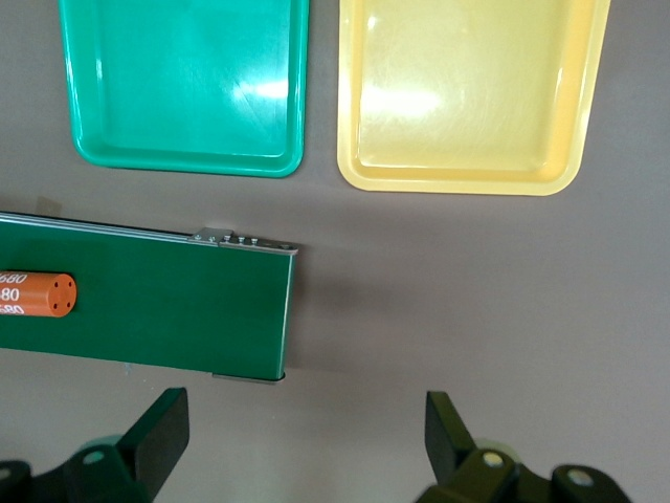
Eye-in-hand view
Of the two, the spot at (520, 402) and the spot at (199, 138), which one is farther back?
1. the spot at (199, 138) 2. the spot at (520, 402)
2.
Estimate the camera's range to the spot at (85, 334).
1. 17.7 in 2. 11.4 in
1.
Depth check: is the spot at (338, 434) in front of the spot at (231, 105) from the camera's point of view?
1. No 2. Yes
1.
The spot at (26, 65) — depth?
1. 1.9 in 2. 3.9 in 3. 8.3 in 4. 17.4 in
4.
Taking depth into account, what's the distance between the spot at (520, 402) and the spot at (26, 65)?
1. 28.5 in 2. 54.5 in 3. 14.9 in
1.
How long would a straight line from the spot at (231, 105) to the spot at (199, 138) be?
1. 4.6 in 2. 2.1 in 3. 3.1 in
2.
